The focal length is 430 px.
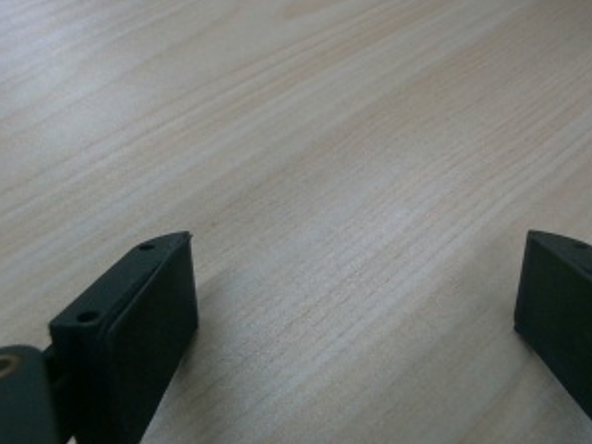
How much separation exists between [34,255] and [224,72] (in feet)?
0.267

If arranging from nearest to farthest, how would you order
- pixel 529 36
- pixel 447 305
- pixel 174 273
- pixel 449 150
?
pixel 174 273 < pixel 447 305 < pixel 449 150 < pixel 529 36

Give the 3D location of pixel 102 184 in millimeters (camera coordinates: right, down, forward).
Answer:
(-55, -11, 127)

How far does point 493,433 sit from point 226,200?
0.289 feet

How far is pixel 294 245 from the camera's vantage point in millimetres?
116

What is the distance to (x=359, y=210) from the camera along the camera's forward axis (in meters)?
0.121

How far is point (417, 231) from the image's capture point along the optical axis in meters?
0.117

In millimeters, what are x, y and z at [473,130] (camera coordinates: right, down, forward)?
(57, -29, 135)

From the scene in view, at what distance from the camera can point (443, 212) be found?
4.71 inches

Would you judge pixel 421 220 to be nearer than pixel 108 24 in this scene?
Yes

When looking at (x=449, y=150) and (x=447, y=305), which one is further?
(x=449, y=150)

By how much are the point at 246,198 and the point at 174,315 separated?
0.051 m

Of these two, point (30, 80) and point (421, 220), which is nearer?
point (421, 220)

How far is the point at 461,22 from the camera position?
0.161 metres

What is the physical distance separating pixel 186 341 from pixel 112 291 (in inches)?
1.37

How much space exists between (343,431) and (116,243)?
74 mm

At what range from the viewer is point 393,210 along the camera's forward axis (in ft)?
0.395

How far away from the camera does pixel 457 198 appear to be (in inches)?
4.80

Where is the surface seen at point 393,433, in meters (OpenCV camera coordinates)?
(0.021, 0.046, 0.092)

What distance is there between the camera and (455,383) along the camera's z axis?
9.6cm

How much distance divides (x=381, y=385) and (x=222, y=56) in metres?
0.120

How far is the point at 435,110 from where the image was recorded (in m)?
0.139

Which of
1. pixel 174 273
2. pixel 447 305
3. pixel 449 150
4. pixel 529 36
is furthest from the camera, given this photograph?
pixel 529 36
